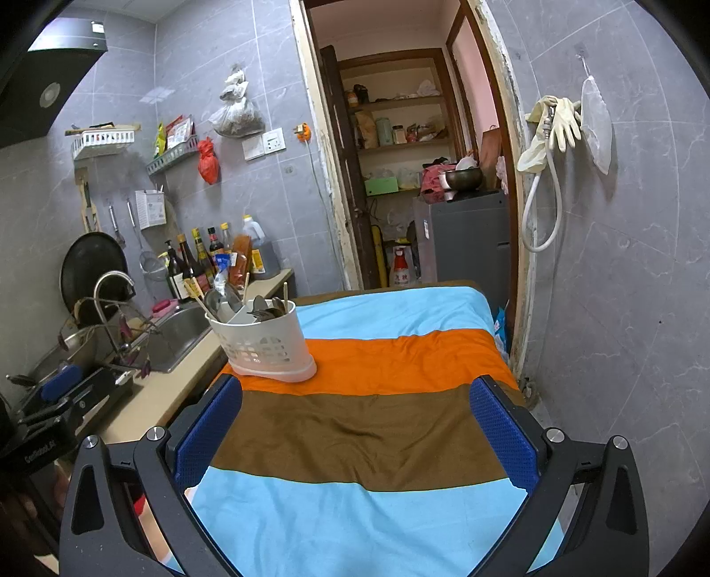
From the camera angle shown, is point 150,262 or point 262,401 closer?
point 262,401

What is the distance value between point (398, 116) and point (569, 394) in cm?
224.0

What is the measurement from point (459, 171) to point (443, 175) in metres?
0.22

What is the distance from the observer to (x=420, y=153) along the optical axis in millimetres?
1982

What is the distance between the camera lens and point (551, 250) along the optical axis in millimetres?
857

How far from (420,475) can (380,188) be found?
2029 millimetres

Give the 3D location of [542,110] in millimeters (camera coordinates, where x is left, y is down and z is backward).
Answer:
(-618, -606, -564)

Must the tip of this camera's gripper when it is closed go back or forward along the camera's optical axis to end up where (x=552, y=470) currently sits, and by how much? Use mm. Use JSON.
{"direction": "back", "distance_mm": 82}

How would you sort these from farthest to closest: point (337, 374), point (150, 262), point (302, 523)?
point (150, 262)
point (337, 374)
point (302, 523)

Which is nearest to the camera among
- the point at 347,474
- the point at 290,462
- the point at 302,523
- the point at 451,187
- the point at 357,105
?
the point at 302,523

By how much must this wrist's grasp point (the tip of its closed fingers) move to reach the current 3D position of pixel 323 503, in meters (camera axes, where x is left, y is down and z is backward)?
(0.031, 0.183, -0.098)

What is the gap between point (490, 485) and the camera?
0.679 feet

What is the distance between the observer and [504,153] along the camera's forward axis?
874 mm

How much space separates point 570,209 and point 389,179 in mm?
1459

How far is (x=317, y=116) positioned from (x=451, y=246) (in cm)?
87.9

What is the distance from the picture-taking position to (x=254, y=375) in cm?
46.6

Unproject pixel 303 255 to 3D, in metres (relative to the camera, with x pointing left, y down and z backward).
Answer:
(0.191, -0.160, -1.053)

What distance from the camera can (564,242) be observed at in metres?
0.77

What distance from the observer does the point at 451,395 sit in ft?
1.13

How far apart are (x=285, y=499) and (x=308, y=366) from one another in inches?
9.41

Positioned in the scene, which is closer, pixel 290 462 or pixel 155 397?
pixel 290 462

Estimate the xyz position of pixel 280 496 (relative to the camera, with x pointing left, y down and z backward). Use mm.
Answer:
(81, 227, -240)

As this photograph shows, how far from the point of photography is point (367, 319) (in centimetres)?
57.5

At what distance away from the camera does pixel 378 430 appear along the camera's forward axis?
0.32 meters

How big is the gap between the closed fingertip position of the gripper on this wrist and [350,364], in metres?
0.34

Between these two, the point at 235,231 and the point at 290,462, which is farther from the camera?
the point at 235,231

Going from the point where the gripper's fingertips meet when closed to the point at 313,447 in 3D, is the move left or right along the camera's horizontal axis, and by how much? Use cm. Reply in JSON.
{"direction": "left", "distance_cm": 5.0}
